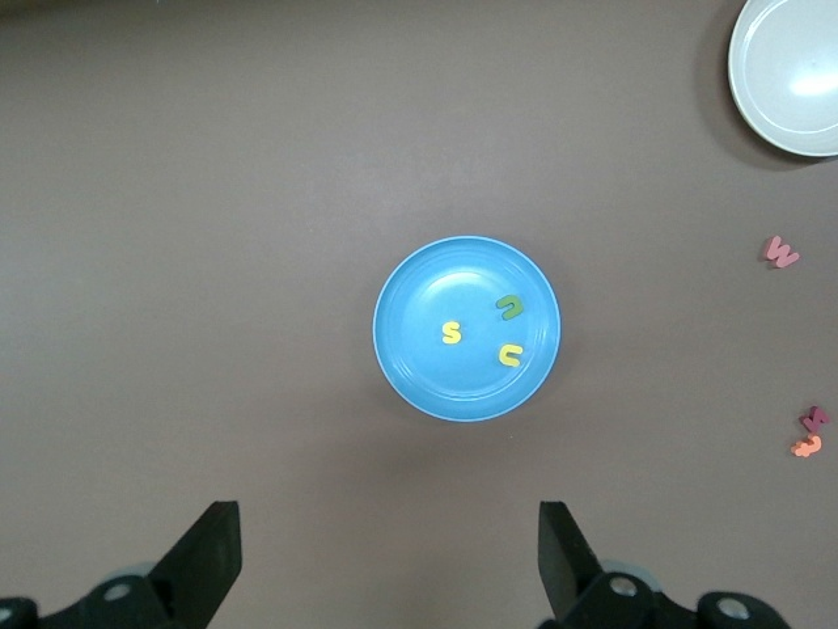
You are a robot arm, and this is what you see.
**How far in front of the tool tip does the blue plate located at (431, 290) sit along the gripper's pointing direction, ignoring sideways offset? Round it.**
0.39 meters

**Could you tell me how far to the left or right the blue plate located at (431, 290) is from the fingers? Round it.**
0.02 meters to the right

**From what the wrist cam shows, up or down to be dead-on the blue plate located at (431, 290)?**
up

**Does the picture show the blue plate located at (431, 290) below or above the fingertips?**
above

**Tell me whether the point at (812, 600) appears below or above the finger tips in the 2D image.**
below

